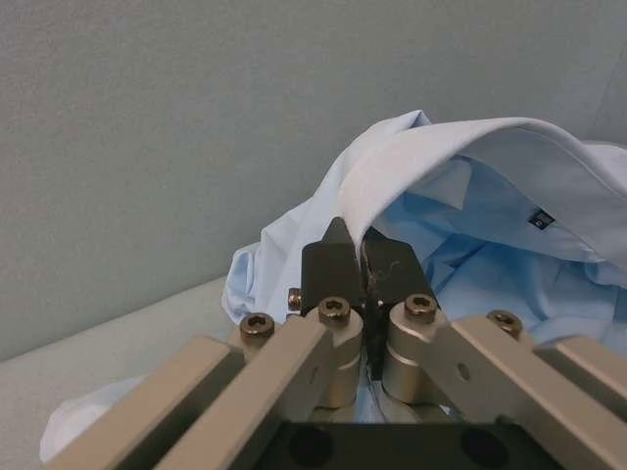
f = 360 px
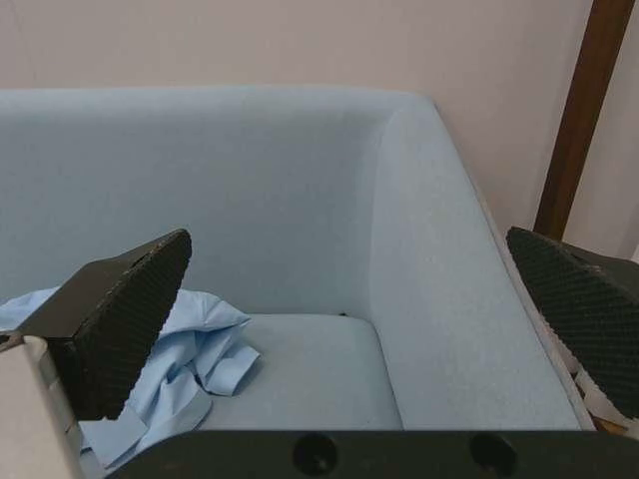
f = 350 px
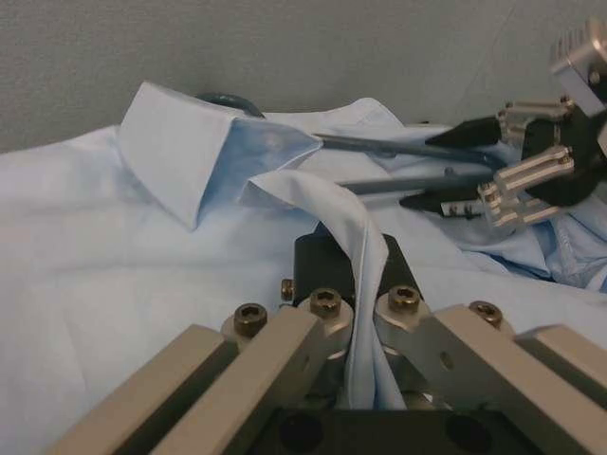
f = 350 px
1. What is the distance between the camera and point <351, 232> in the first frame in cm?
From the lens, point <351, 232> in the first frame is about 17.2 centimeters away.
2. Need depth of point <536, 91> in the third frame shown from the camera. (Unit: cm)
Relative to the camera, point <536, 91> in the third frame shown sits at a depth of 48.7 centimeters.
